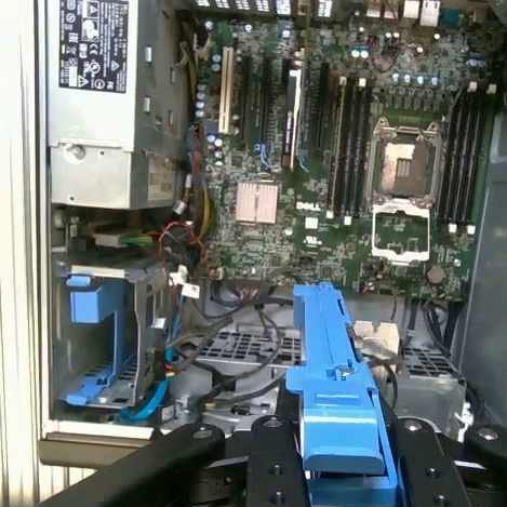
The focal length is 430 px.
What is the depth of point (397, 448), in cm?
10.1
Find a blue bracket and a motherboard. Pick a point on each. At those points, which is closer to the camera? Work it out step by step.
Blue bracket: pixel (343, 424), depth ≈ 10.3 cm
Motherboard: pixel (348, 127), depth ≈ 46.7 cm
Depths: 10.3 < 46.7
Closer to the camera: blue bracket
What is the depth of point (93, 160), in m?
0.332
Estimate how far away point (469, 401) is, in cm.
43.6
